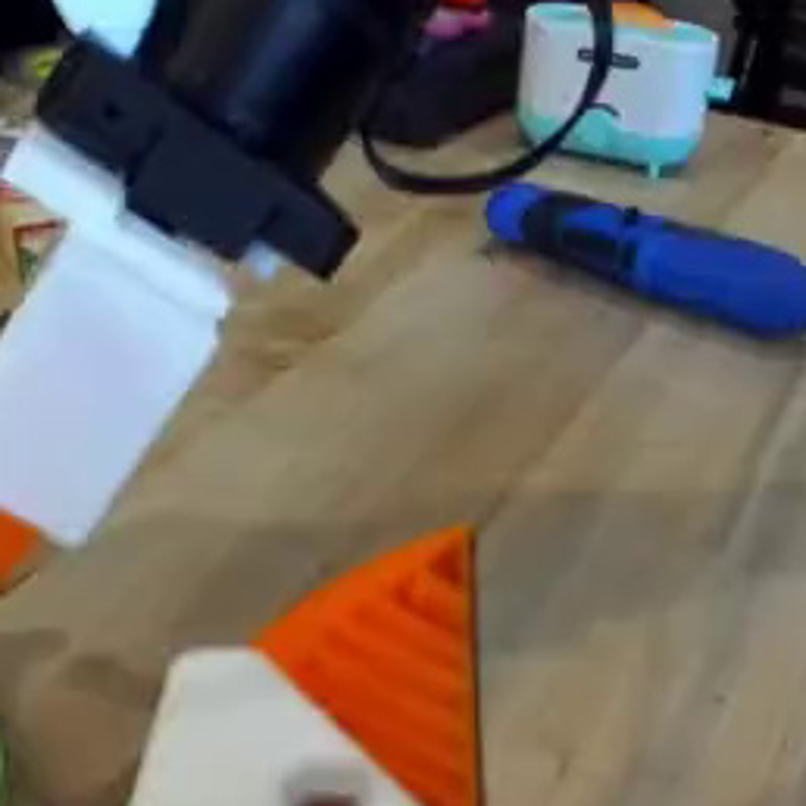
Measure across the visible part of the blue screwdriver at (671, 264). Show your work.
Actual size ~ 4.2 cm
Opposite edges: (659, 301), (684, 226)
Size in pixels = sqrt((684 - 659)**2 + (301 - 226)**2) = 79 px
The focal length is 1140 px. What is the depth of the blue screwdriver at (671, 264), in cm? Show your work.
Distance from the camera = focal length * actual size / size in pixels = 1140 * 4.2 / 79 = 60.6 cm
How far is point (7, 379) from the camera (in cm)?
23.4
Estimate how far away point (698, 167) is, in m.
0.835
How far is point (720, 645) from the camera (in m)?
0.421
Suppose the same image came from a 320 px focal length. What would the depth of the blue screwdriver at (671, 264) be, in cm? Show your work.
Distance from the camera = focal length * actual size / size in pixels = 320 * 4.2 / 79 = 17.0 cm
